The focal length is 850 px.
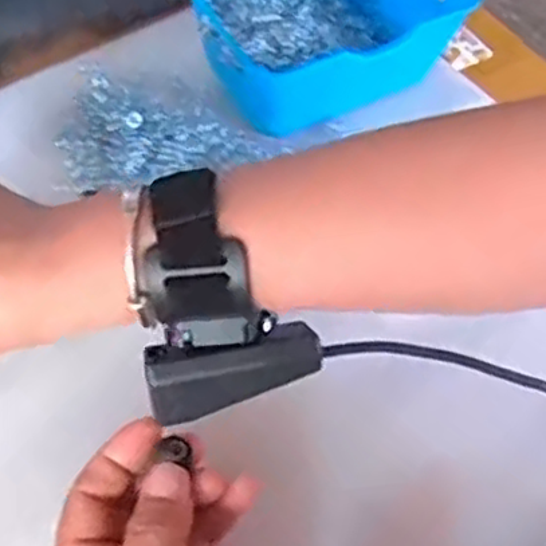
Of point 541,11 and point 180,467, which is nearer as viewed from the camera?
point 180,467

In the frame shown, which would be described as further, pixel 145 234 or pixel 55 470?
pixel 55 470

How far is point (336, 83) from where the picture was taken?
1.544ft

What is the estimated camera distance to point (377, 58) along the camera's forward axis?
46.6 cm

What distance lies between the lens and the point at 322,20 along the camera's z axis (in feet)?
1.606

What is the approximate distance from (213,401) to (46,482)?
100 mm

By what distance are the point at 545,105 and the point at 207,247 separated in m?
0.124

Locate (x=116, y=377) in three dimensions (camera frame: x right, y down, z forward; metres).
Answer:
(-0.074, 0.049, 0.396)

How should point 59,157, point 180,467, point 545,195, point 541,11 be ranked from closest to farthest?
point 545,195, point 180,467, point 59,157, point 541,11

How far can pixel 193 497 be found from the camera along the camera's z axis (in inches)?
12.79

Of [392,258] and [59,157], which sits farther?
[59,157]

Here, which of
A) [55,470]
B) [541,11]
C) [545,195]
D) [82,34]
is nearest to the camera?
[545,195]

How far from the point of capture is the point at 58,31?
52.6cm

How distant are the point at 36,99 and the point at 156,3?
0.110 m

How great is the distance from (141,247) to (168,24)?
28.3 centimetres

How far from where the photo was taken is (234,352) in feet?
1.081

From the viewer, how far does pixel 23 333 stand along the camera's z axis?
1.029 ft

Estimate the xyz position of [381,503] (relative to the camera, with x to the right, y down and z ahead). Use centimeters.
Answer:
(5.1, 10.8, 39.5)

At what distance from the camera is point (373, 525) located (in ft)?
1.281

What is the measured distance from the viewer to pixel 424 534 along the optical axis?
0.390m

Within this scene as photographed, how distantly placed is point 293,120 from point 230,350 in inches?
7.82

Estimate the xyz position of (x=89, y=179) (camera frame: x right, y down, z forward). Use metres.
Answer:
(-0.100, -0.051, 0.462)

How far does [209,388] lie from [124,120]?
0.661 ft
